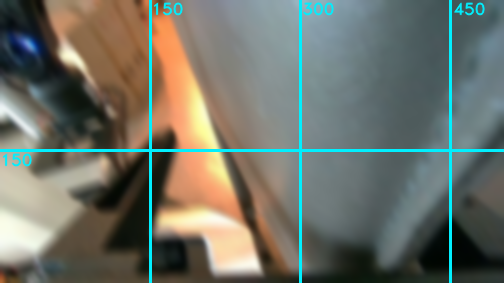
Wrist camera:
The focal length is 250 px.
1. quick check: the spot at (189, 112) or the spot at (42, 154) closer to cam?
the spot at (42, 154)
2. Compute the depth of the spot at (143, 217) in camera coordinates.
3.4 inches
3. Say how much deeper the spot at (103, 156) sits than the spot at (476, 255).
13.3 inches
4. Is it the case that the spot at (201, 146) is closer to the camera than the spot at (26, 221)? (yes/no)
no
